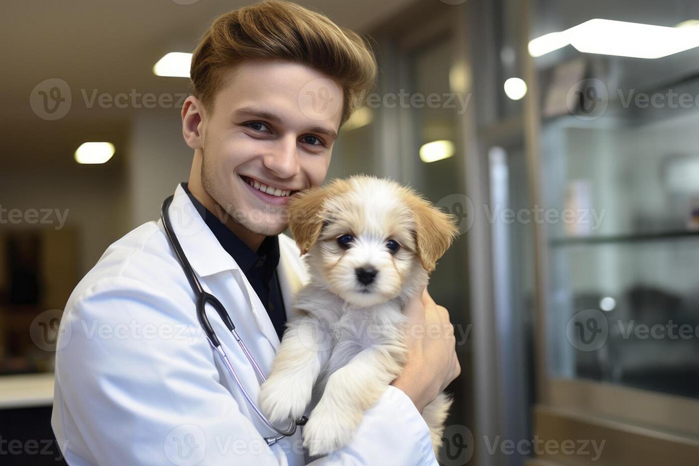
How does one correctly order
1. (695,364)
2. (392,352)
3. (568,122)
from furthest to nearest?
(568,122) > (695,364) > (392,352)

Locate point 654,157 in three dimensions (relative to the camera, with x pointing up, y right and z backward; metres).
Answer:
(0.37, 1.49, -2.91)

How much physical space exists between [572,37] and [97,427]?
10.1 feet

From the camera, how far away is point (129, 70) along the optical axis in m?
5.50

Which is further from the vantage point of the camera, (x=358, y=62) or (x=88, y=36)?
(x=88, y=36)

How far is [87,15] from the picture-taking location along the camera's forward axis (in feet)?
14.7

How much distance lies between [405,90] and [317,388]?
4107 millimetres

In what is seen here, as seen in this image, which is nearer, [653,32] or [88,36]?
[653,32]

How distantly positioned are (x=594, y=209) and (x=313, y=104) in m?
2.16

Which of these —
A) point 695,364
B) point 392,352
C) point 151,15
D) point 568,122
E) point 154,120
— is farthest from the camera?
point 154,120

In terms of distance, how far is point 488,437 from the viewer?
4.26m

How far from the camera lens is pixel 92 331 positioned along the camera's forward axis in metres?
1.16

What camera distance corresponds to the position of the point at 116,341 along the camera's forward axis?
1.15 m

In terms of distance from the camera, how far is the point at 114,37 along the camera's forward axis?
15.9 ft

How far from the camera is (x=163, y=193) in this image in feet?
20.1

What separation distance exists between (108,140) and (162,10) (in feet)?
6.76

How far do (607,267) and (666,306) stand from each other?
0.40m

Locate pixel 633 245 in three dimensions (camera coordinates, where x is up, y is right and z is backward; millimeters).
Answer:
(-61, 1435, -3004)

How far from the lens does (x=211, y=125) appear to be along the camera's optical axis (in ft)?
5.26

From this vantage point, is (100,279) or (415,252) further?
(415,252)

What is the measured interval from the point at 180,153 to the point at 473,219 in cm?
332

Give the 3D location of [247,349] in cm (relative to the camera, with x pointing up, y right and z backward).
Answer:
(-27, -24, -141)

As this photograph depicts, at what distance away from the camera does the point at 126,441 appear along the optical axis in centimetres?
112
